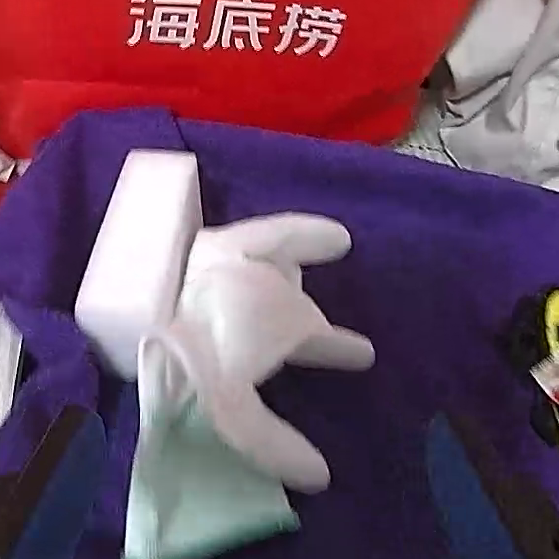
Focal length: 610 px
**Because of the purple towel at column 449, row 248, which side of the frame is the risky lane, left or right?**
right

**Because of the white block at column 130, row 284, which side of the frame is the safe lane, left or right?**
right

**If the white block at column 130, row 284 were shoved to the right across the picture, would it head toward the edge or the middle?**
the middle

